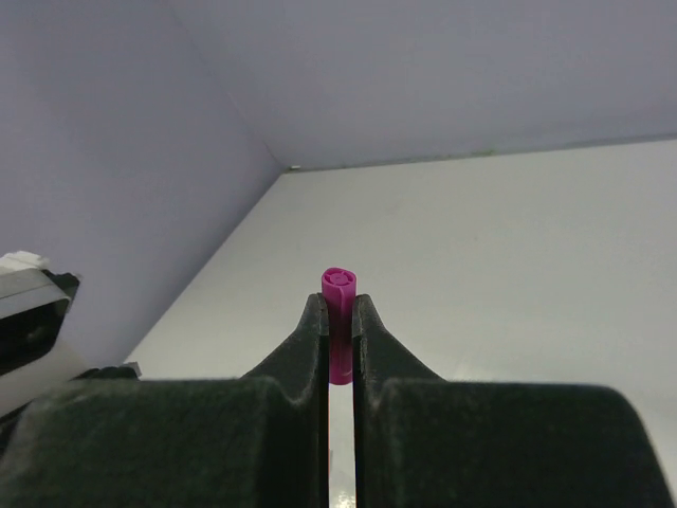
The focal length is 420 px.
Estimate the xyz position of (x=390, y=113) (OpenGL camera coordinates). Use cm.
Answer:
(7.9, 25.4, -72.3)

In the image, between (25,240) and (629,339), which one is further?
(25,240)

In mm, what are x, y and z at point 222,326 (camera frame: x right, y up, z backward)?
(-198, -108, -667)

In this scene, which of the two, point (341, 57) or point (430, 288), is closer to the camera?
point (430, 288)

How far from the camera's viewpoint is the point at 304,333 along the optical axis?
105mm

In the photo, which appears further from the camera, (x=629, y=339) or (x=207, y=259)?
(x=207, y=259)

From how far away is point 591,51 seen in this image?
0.492 metres

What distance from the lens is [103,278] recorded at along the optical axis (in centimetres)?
74.0

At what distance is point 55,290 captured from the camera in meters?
0.180

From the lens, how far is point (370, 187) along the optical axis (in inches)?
29.30

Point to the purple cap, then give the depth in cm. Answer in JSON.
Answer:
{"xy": [339, 307], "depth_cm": 13.5}

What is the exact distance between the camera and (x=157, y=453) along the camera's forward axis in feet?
0.104

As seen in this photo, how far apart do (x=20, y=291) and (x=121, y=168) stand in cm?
66.0

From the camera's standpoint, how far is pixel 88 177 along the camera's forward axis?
0.707 meters

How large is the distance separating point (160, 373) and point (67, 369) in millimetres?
501

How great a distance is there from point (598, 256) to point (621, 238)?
0.103ft

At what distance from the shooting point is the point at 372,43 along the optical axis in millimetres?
635

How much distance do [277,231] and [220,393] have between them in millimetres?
778
